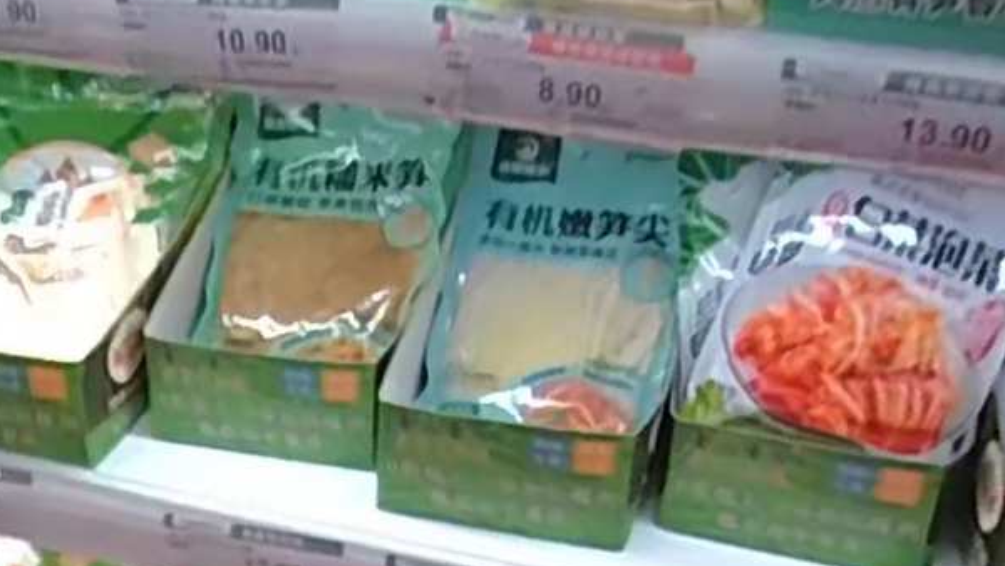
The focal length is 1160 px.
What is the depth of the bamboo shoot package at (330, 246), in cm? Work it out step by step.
Endpoints: (355, 107), (310, 362)
Physical span ~ 15.8 cm
Span in pixels = sqrt((355 - 310)**2 + (362 - 107)**2) = 259 px
Distance = focal length * physical span / span in pixels = 1160 * 15.8 / 259 = 70.8 cm
